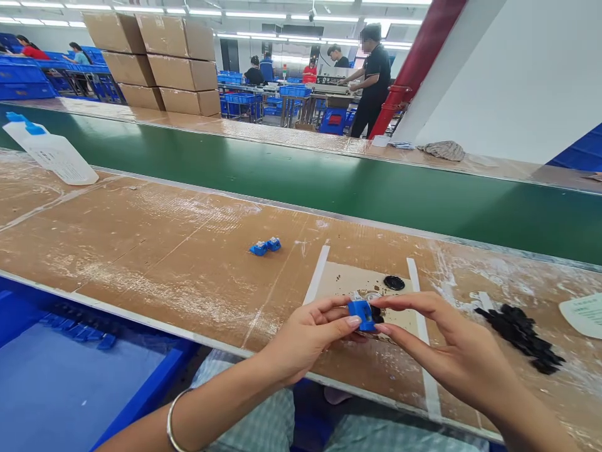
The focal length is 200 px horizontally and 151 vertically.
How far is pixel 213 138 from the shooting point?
75.26 inches

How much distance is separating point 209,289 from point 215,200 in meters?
0.33

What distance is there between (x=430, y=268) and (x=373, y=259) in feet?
0.39

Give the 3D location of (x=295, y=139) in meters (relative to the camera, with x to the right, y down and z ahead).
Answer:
(-0.032, -0.611, 1.095)

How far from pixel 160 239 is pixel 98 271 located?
121 mm

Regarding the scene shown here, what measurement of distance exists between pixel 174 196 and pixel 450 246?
28.33 inches

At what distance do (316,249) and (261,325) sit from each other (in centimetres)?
21.0

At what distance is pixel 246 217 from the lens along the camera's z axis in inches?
19.15

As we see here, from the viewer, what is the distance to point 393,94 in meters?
1.59

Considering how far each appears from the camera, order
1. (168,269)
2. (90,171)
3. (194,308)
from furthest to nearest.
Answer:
(90,171), (168,269), (194,308)

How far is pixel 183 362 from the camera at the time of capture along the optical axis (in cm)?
39.0

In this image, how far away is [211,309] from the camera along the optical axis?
0.30 m

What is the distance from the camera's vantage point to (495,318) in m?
0.36

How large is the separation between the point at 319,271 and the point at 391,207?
151.2 cm

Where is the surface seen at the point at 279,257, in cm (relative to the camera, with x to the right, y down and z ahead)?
(-4.5, 8.5, 40.0)

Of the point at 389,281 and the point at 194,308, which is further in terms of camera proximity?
the point at 389,281

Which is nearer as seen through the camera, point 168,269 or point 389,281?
point 168,269

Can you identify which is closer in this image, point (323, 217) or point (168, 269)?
point (168, 269)

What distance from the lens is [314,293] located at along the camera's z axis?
1.129 feet

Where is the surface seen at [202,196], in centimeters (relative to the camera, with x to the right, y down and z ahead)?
(-27.7, -10.7, 53.9)

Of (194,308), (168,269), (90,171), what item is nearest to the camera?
(194,308)

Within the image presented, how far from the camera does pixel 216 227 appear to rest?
0.44m

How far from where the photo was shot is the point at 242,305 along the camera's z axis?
31.1cm
